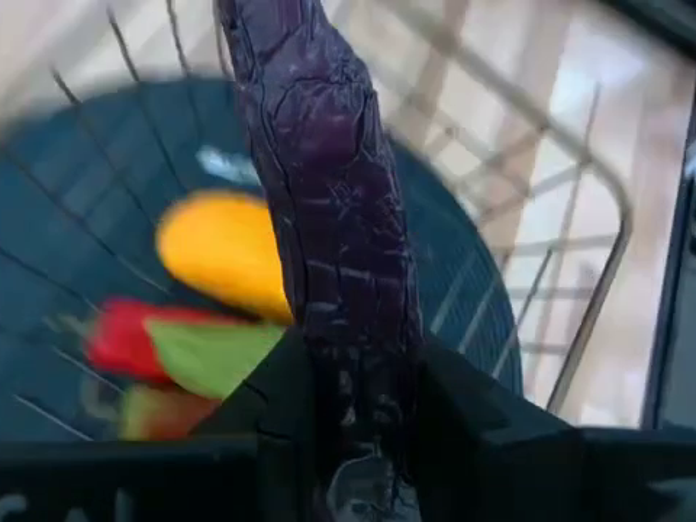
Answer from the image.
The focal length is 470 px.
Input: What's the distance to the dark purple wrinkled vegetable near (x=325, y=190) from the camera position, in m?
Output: It's 0.079m away.
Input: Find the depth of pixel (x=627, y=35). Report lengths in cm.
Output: Its depth is about 44.6cm.
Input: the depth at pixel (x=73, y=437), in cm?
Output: Somewhere near 23.4cm.
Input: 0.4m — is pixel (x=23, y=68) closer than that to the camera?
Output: yes
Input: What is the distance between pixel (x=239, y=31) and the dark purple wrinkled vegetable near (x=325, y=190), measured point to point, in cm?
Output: Best guess: 3.1cm.
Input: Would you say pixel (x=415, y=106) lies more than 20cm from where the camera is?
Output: yes
